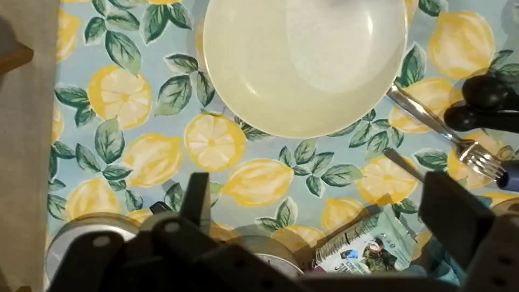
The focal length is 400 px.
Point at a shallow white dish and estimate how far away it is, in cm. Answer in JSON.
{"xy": [304, 43], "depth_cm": 44.2}
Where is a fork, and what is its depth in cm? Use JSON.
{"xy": [435, 124], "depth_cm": 47.7}
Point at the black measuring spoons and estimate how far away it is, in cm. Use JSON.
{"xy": [517, 108], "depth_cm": 42.5}
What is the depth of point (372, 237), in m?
0.502
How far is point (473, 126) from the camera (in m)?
0.459
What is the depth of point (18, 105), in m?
1.263
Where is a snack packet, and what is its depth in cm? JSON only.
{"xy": [370, 246], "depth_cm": 50.8}
